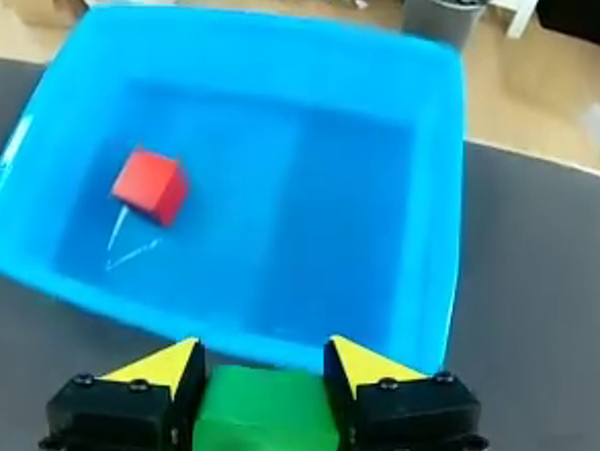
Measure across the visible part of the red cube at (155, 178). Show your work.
Physical size: about 3.6 cm
Opposite edges: (137, 215), (167, 156)
Size in pixels = sqrt((167 - 137)^2 + (215 - 156)^2) = 66 px
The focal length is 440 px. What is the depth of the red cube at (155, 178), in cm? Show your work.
Distance = focal length * physical size / size in pixels = 440 * 3.6 / 66 = 24.0 cm
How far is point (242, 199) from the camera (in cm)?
25.2
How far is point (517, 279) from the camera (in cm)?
22.4
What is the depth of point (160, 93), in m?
0.28
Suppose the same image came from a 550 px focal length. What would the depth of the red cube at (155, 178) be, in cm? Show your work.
Distance = focal length * physical size / size in pixels = 550 * 3.6 / 66 = 30.0 cm
